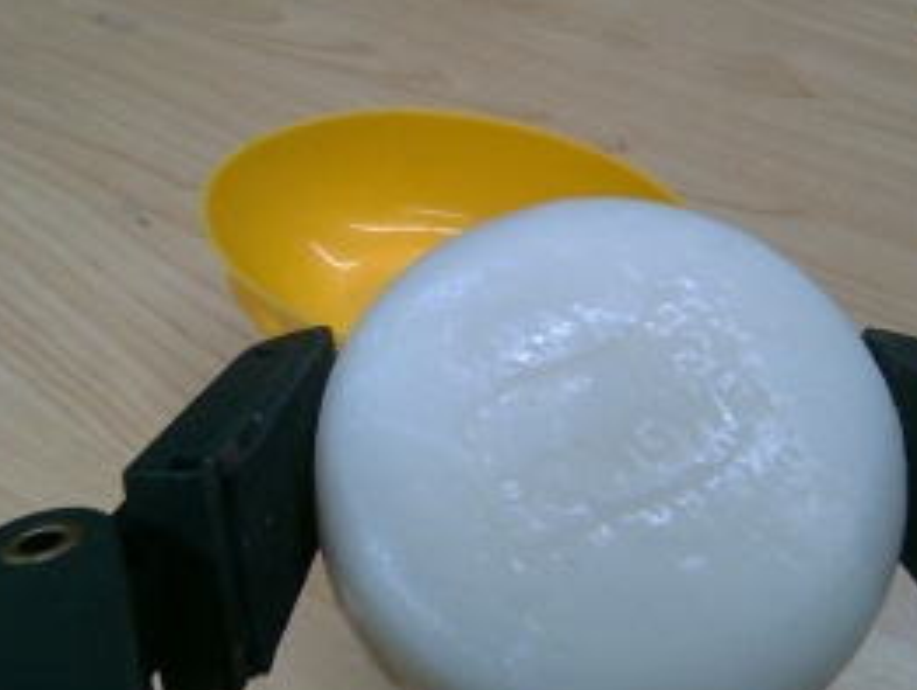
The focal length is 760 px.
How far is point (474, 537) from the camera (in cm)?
7.1
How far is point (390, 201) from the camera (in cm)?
20.9
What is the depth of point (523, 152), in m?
0.195
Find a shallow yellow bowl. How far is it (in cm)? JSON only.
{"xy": [355, 187], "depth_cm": 20.6}
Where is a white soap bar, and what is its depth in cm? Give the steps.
Pixel: (610, 446)
Edges: (320, 483), (901, 483)
Size in the image = 901 − 320 = 581 px
Physical size ≈ 5.9 cm
Distance from the camera = focal length × physical size ÷ size in the image = 760 × 5.9 ÷ 581 = 7.7 cm
